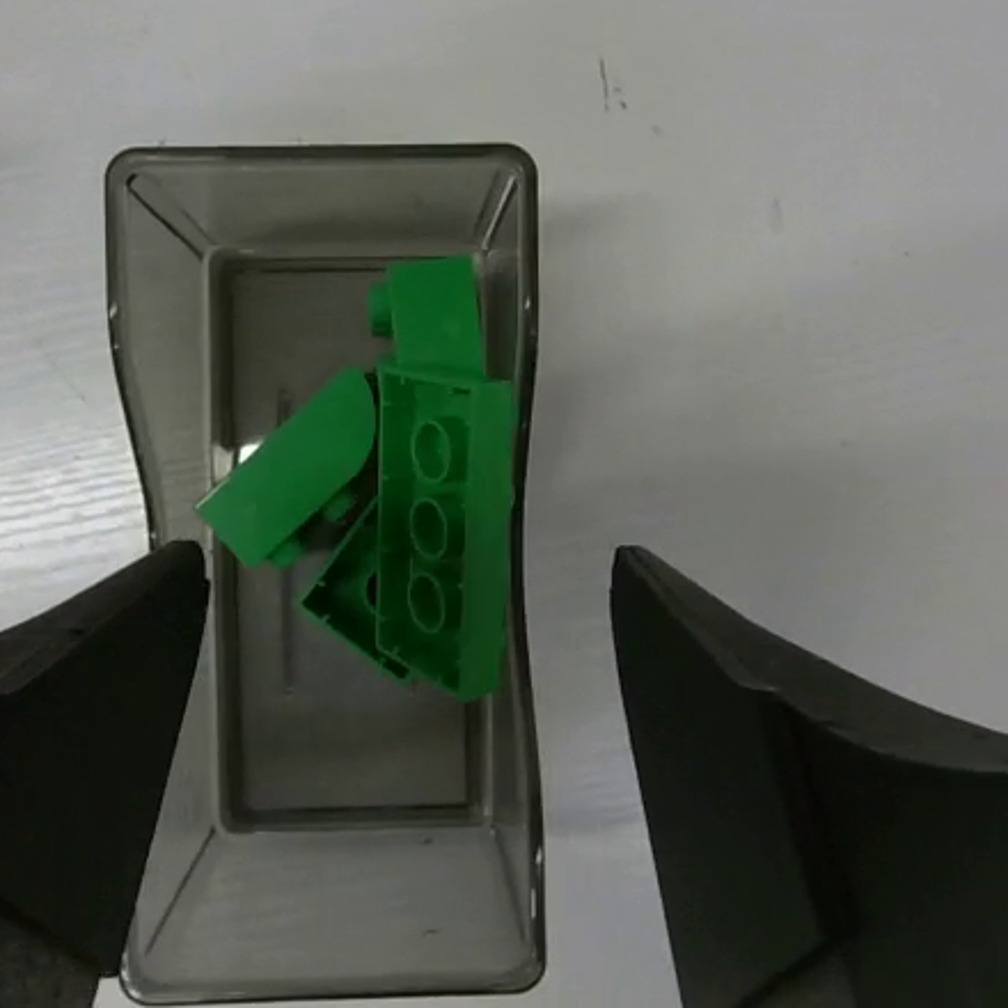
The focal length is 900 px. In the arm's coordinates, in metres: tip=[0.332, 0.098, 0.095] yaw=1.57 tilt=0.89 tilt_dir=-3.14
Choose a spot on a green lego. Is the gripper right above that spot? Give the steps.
Green lego: pixel (305, 463)
Going straight down, the gripper lands at: (411, 552)
Gap right in the picture ~ -0.022 m
Gap up in the picture ~ 0.017 m
Picture right, in the arm's axes = (cos(yaw), sin(yaw)) = (cos(1.57), sin(1.57)) = (0.001, 1.000)
Picture up, in the arm's axes = (-sin(yaw), cos(yaw)) = (-1.000, 0.001)
Move = gap right * picture right + gap up * picture up = -0.022 * (0.001, 1.000) + 0.017 * (-1.000, 0.001) = (-0.017, -0.022) m
Target = tip + move = (0.332, 0.098) + (-0.017, -0.022) = (0.315, 0.076) m
Distance to move = sqrt((-0.017)**2 + (-0.022)**2) = 0.028 m
Lined up (within 0.02 m)? 0.028 >= 0.02, so no
